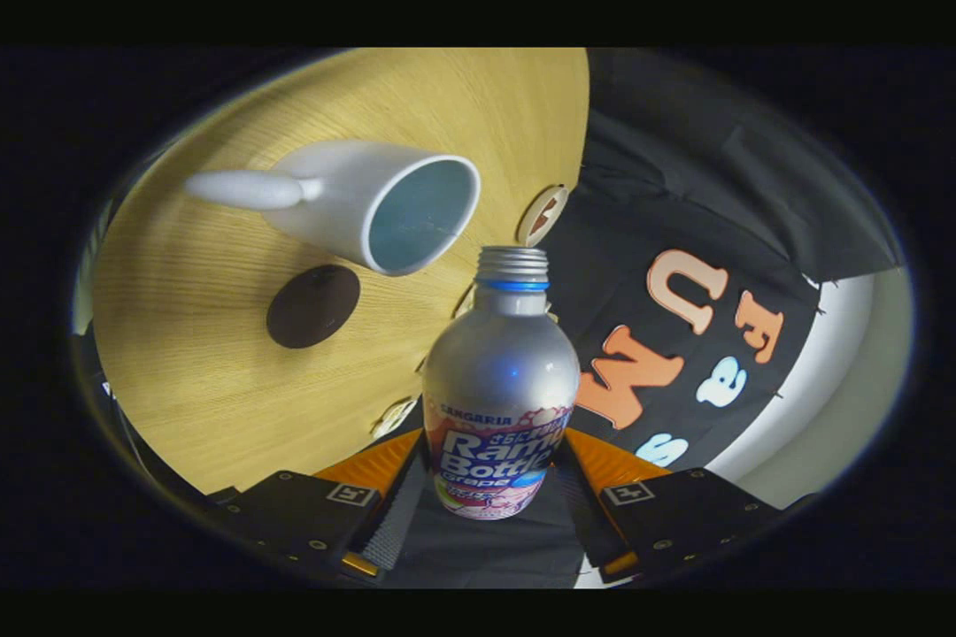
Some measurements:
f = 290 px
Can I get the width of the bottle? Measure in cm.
6.2 cm.
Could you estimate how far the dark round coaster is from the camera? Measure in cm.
21.6 cm.
